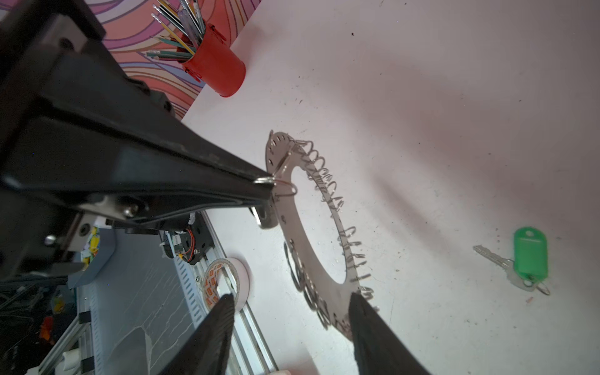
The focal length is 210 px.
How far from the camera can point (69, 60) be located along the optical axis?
0.071 metres

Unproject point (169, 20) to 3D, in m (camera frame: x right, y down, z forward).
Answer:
(-0.237, -0.306, 0.413)

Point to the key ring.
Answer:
(302,233)

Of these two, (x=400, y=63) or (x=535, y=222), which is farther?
(x=400, y=63)

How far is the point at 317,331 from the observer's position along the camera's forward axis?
29.6cm

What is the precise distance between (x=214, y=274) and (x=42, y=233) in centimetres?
33.7

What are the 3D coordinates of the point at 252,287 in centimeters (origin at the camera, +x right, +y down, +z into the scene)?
(-6.4, 16.1, 36.3)

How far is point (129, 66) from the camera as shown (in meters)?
0.496

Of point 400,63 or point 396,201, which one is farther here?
point 400,63

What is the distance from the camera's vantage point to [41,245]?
9.1cm

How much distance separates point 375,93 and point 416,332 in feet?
1.007

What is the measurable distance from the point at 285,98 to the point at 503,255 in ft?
1.261

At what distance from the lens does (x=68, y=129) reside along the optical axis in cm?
6.8

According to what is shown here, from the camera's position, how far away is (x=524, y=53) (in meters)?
0.249

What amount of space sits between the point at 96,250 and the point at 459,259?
2.732ft

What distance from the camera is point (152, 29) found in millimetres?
480

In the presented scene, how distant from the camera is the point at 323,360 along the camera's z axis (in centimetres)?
28.4
